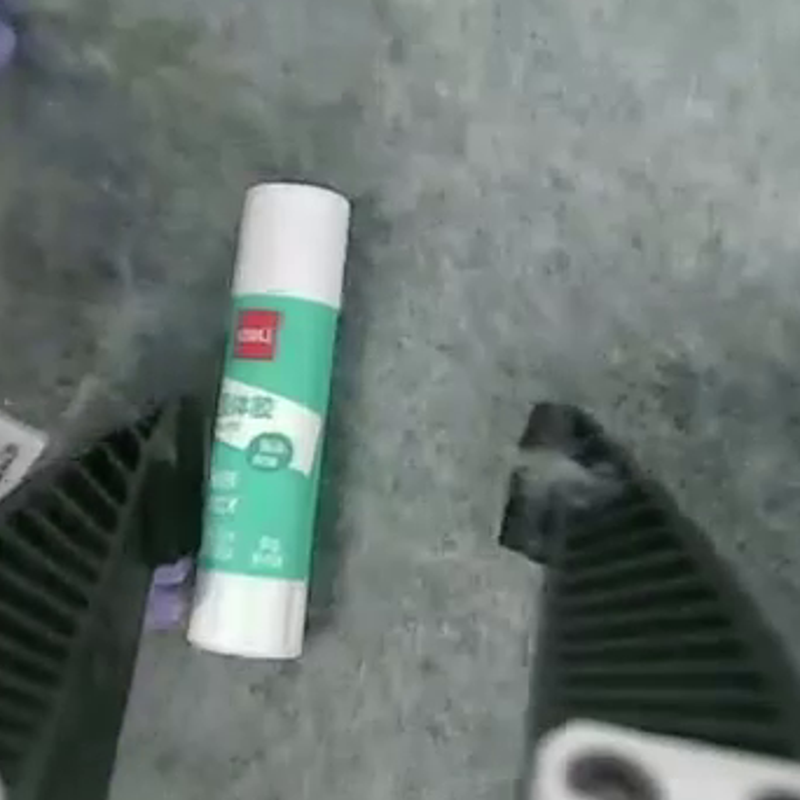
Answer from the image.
Give me a length estimate for the glue stick. (Unit: inches) Round it. Digits only. -> 3
